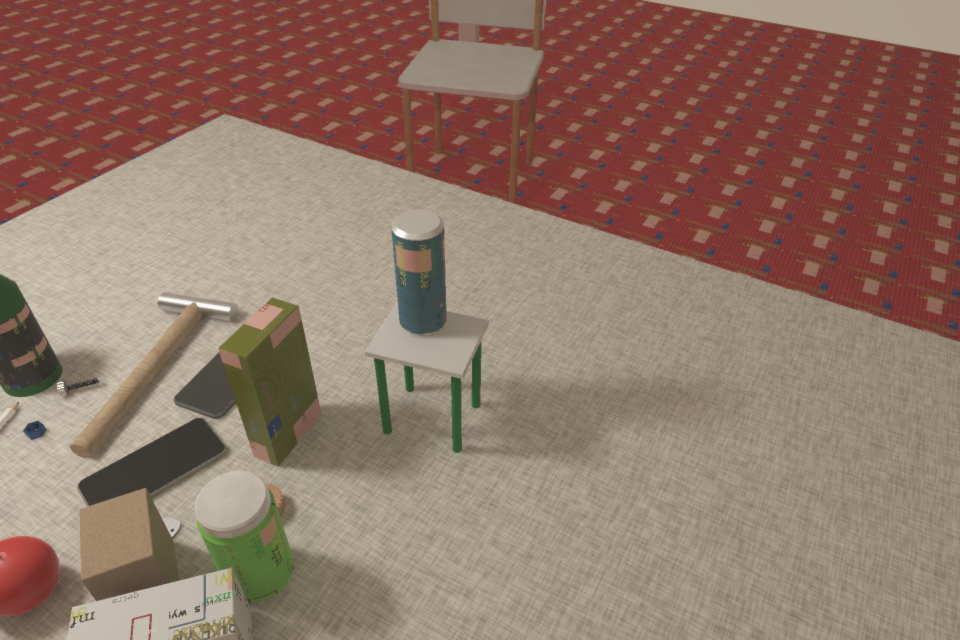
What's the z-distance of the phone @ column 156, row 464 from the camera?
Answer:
78.3 centimetres
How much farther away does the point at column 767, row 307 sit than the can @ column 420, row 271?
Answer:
32.4 centimetres
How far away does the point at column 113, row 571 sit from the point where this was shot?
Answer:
59.6 centimetres
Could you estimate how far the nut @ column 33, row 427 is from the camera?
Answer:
82.6 centimetres
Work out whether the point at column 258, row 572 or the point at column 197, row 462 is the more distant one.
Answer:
the point at column 197, row 462
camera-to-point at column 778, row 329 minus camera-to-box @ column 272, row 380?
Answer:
25.3 centimetres
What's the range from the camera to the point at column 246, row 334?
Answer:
70.1 centimetres
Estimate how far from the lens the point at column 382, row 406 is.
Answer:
79.7 centimetres
